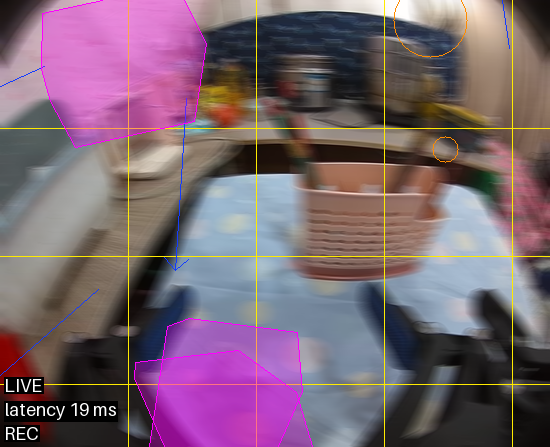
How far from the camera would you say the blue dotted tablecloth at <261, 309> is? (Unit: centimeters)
Roughly 26.2 centimeters from the viewpoint.

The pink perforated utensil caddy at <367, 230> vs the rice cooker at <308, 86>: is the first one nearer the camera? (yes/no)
Yes

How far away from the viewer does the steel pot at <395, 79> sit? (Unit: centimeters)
It's about 54.2 centimeters away.

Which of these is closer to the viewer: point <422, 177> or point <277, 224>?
Looks like point <422, 177>.

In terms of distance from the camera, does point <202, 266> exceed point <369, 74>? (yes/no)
No

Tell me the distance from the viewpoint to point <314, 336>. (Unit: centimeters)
Estimated at 22.7 centimeters.

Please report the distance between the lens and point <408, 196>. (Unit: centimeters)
Its depth is about 17.9 centimeters.

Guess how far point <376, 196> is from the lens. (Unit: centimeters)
18.5 centimeters or so.

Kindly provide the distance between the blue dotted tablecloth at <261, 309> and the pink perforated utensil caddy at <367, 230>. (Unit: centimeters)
They're about 16.6 centimeters apart.

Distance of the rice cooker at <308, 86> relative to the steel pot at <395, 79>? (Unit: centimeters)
Roughly 35.1 centimeters.

